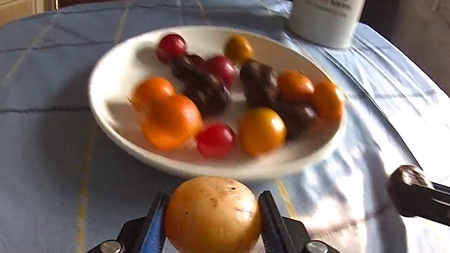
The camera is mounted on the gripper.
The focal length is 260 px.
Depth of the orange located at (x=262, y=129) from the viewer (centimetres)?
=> Roughly 19.5 centimetres.
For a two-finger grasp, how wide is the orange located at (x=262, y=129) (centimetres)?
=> I'd put it at 3.8 centimetres.
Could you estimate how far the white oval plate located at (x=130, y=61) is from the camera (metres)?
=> That's 0.288 metres.
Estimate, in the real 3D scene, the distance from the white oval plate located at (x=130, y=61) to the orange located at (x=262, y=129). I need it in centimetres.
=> Somewhere around 18.2 centimetres.
